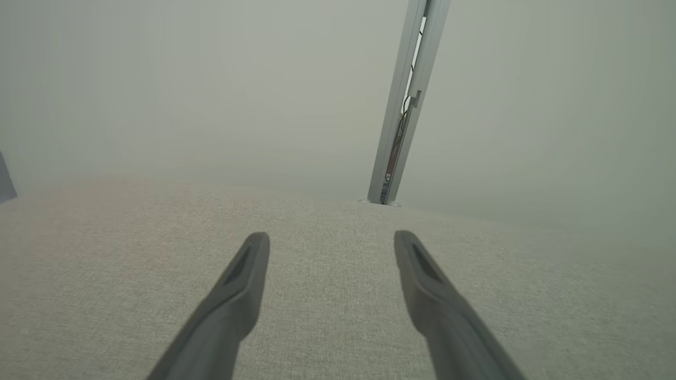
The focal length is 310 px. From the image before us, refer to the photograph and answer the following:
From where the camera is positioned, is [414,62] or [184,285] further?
[414,62]

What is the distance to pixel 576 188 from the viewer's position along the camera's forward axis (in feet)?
2.37

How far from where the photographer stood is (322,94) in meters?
0.67

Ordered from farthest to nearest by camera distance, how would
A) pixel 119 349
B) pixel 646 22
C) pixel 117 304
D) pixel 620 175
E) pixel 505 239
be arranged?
1. pixel 620 175
2. pixel 646 22
3. pixel 505 239
4. pixel 117 304
5. pixel 119 349

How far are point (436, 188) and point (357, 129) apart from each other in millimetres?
242

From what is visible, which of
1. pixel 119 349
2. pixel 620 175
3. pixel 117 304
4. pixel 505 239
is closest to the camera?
pixel 119 349

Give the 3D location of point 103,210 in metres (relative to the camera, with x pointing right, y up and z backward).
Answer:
(-0.263, -0.023, -0.344)

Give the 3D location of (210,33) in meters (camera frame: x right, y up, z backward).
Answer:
(-0.250, 0.308, -0.635)

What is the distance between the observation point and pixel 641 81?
2.040 feet

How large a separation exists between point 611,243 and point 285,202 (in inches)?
19.69

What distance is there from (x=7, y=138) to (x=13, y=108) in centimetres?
9.2

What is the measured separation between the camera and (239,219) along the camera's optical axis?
1.170 ft

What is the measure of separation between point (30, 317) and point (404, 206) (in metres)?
0.70

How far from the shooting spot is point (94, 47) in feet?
2.15

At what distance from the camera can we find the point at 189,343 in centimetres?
6.2

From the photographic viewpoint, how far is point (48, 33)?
0.65 m

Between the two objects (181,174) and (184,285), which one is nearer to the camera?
(184,285)

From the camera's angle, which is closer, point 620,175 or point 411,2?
point 411,2

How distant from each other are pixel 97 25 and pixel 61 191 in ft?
1.45

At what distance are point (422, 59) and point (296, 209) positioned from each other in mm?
436

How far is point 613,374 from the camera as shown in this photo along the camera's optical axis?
0.723 ft

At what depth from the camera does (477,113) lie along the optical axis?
680 millimetres

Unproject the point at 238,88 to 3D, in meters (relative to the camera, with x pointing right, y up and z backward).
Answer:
(-0.208, 0.213, -0.676)
